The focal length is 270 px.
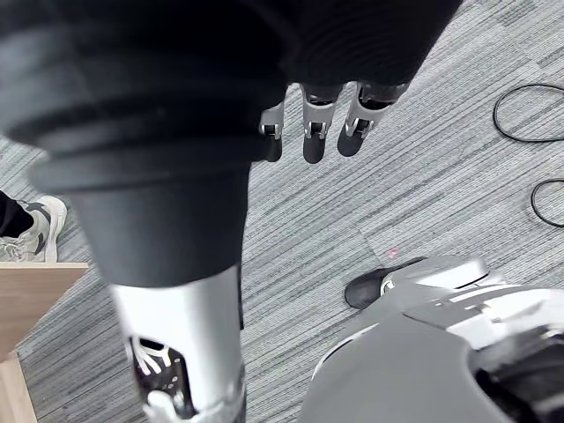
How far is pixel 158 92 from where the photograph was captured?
1.57 inches

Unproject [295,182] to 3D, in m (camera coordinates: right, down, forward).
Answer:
(0.051, -0.097, 0.652)

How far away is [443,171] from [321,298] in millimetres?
382

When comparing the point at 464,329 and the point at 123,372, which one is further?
the point at 123,372

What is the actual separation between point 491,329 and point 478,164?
581 mm

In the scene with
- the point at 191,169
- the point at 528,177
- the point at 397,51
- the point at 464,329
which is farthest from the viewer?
the point at 528,177

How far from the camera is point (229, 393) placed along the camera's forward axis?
2.41 inches

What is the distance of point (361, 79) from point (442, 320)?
0.363 ft

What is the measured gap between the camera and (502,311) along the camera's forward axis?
11.2cm

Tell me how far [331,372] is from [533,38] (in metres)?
0.815

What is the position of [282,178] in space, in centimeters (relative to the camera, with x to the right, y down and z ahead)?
(1.9, -11.0, 66.2)

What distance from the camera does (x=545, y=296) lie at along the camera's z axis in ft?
0.383

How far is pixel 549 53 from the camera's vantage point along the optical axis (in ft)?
1.739

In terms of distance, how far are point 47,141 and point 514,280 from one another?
70.0cm

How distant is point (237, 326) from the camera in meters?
0.062

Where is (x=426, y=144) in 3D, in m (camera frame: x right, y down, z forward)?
(0.332, -0.171, 0.578)

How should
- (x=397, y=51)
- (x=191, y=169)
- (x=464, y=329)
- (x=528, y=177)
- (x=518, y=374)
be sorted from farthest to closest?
(x=528, y=177)
(x=464, y=329)
(x=518, y=374)
(x=397, y=51)
(x=191, y=169)

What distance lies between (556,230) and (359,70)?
0.678 meters

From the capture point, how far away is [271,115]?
0.147 meters

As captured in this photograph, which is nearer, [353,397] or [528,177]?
[353,397]

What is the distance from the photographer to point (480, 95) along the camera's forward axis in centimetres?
56.0

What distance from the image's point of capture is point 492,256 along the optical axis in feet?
1.732

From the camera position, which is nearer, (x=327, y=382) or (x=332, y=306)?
(x=327, y=382)
